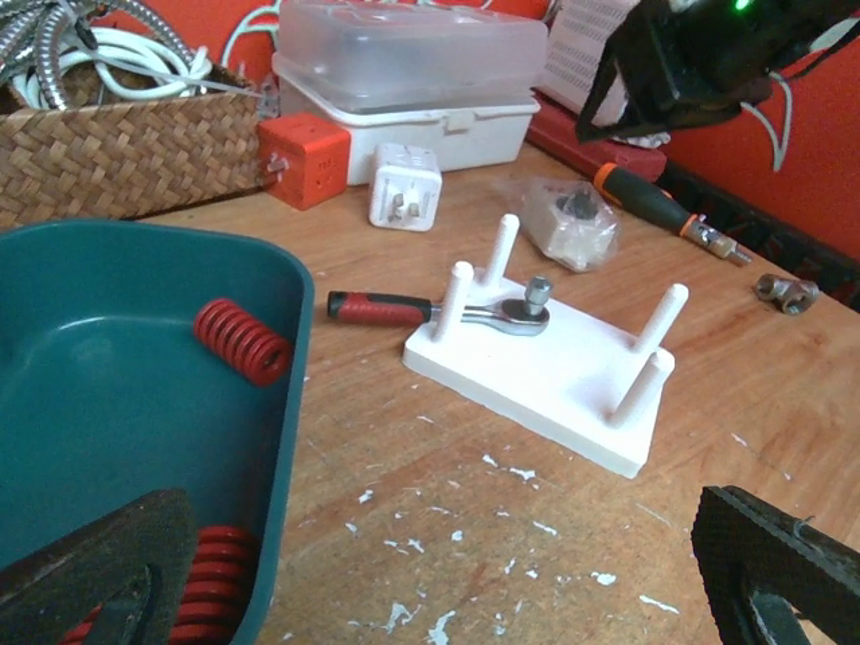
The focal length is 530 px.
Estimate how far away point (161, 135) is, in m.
0.367
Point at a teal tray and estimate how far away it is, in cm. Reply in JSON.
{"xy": [121, 409], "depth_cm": 26.9}
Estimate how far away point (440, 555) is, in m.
0.247
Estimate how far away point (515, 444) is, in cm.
30.7
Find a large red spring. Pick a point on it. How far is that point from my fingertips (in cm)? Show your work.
Where the fingertips would meet: at (443, 513), depth ≈ 9.5 cm
Large red spring: at (229, 329), depth ≈ 29.1 cm
Forward = object depth − fingertip depth = 29.1 − 9.5 = 19.6 cm
Right of the fingertips ≈ -11.8 cm
Down from the fingertips ≈ -3.3 cm
Total distance = √(forward² + right² + down²) = √(19.6² + (-11.8)² + (-3.3)²) = 23.1 cm
